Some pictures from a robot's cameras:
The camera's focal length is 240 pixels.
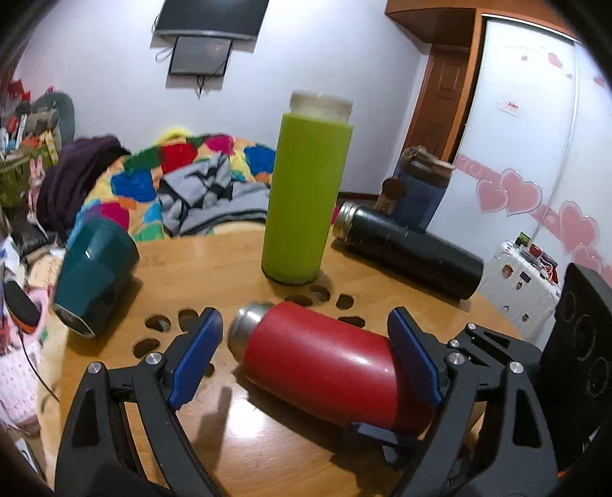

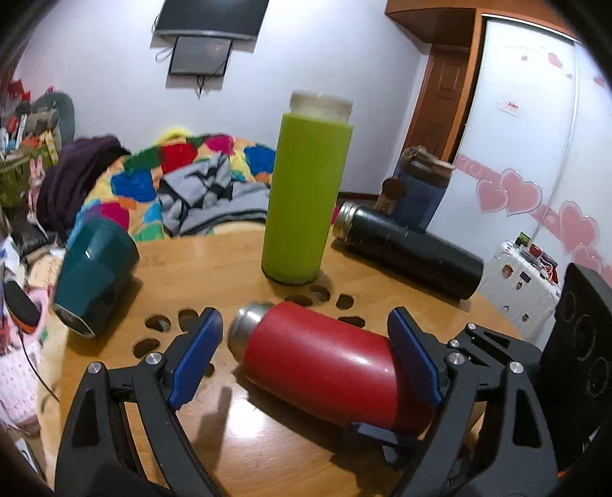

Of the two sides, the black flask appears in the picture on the right.
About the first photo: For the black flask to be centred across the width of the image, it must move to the left.
